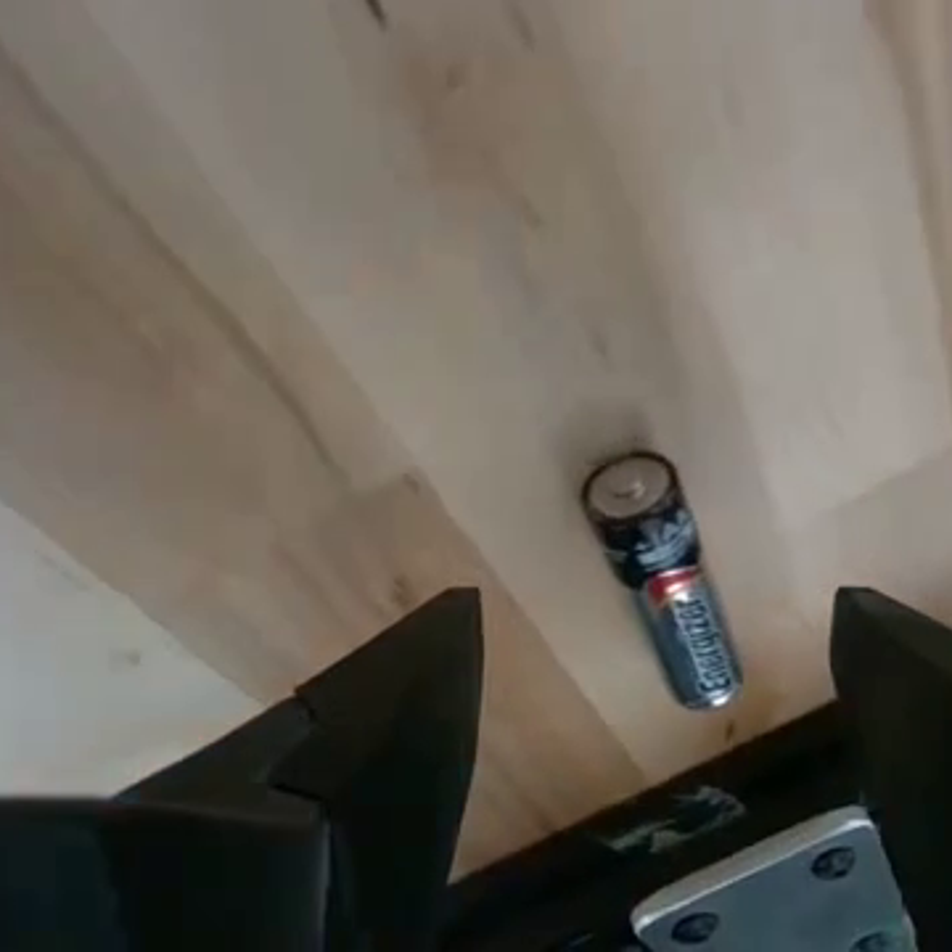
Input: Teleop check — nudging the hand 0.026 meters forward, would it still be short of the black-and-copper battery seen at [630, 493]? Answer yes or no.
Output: No
